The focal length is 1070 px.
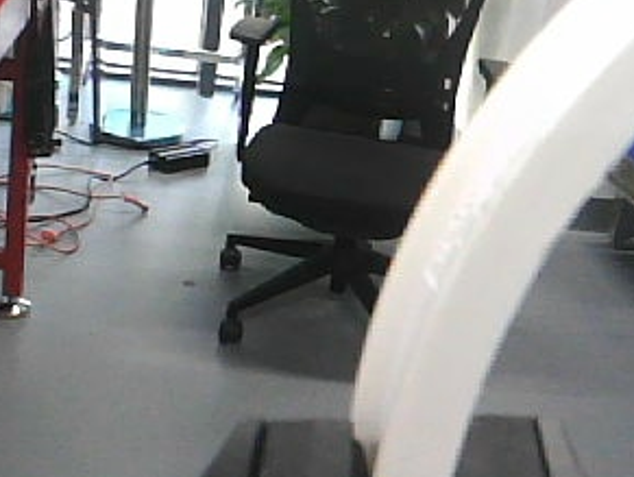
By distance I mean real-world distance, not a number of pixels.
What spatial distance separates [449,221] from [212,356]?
2.214 m

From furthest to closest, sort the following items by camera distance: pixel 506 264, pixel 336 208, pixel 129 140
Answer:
1. pixel 129 140
2. pixel 336 208
3. pixel 506 264

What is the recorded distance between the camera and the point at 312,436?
98 millimetres

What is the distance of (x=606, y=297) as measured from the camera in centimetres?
278.6

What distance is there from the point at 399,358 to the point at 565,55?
0.028 metres

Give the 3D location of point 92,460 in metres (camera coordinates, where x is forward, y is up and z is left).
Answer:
(1.913, -0.384, 0.387)

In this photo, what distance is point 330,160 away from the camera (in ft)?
7.572

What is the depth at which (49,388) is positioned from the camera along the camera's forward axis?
210.2 cm

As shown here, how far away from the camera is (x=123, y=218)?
2843mm

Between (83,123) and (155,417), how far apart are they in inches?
63.09

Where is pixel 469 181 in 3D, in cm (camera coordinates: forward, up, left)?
(8.6, 0.5, -1.2)

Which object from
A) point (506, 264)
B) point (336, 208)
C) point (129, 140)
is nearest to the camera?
point (506, 264)

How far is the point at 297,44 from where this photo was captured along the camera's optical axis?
2.466 metres

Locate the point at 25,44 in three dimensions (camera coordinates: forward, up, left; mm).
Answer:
(2049, 368, 550)

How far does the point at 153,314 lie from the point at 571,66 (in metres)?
2.354

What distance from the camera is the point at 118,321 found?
92.94 inches

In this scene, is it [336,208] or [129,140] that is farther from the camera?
[129,140]

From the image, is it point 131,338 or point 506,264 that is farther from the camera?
point 131,338

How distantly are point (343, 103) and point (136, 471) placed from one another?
1018mm

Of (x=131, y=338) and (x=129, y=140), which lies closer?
(x=131, y=338)

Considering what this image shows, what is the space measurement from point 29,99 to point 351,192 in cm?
65.0

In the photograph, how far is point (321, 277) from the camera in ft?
8.008

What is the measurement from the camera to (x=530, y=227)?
0.083 m
